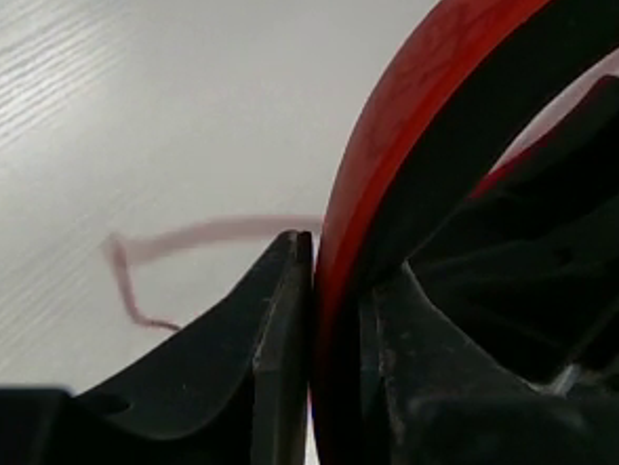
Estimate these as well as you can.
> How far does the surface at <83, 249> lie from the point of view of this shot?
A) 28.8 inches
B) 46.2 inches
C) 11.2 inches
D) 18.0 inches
D
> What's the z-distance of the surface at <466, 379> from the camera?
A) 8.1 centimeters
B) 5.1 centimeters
A
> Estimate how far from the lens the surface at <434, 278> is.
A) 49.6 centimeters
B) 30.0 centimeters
B
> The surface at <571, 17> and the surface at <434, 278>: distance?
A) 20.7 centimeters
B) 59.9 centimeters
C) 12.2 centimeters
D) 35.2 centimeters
A
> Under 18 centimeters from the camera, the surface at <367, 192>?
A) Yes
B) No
A
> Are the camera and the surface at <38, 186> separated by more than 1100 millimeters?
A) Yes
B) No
B
